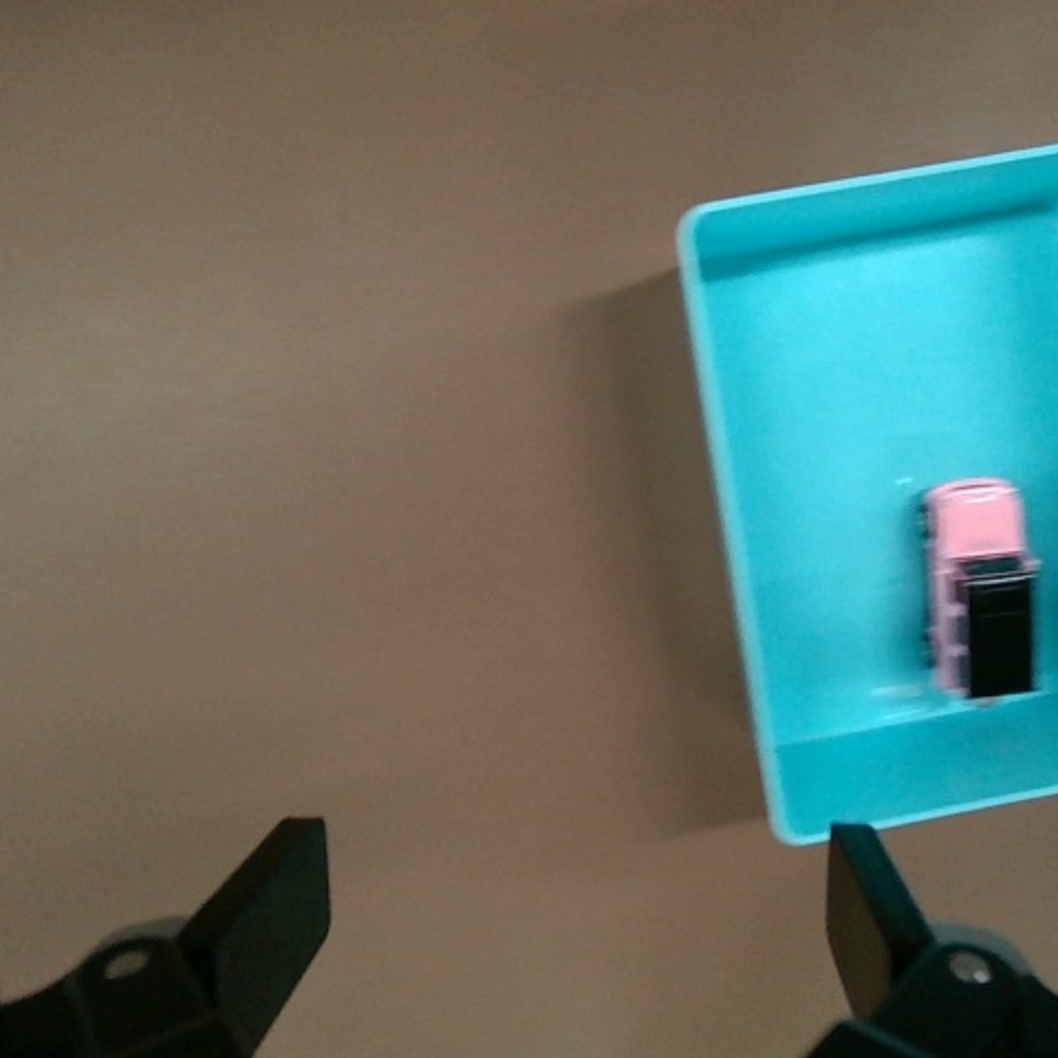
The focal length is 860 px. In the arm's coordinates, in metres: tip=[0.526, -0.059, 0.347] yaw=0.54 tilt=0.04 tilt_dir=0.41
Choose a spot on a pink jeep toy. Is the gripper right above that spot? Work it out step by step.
Pink jeep toy: pixel (981, 571)
Going straight down, the gripper lands at: (597, 562)
Offset right in the picture ≈ 0.216 m
Offset up in the picture ≈ -0.003 m
Picture right, in the arm's axes = (cos(yaw), sin(yaw)) = (cos(0.54), sin(0.54)) = (0.858, 0.514)
Picture up, in the arm's axes = (-sin(yaw), cos(yaw)) = (-0.514, 0.858)
Move = offset right * picture right + offset up * picture up = 0.216 * (0.858, 0.514) + (-0.003) * (-0.514, 0.858) = (0.187, 0.108) m
New position = tip + move = (0.526, -0.059) + (0.187, 0.108) = (0.713, 0.049) m
Distance to move = sqrt(0.187^2 + 0.108^2) = 0.216 m
Lined up (within 0.02 m)? 0.216 >= 0.02, so no
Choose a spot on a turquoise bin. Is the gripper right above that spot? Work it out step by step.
Turquoise bin: pixel (918, 329)
Going straight down, the gripper lands at: (597, 562)
Offset right in the picture ≈ 0.190 m
Offset up in the picture ≈ 0.136 m
Picture right, in the arm's axes = (cos(yaw), sin(yaw)) = (cos(0.54), sin(0.54)) = (0.858, 0.514)
Picture up, in the arm's axes = (-sin(yaw), cos(yaw)) = (-0.514, 0.858)
Move = offset right * picture right + offset up * picture up = 0.190 * (0.858, 0.514) + 0.136 * (-0.514, 0.858) = (0.093, 0.214) m
New position = tip + move = (0.526, -0.059) + (0.093, 0.214) = (0.619, 0.155) m
Distance to move = sqrt(0.093^2 + 0.214^2) = 0.233 m
Lined up (within 0.02 m)? 0.233 >= 0.02, so no
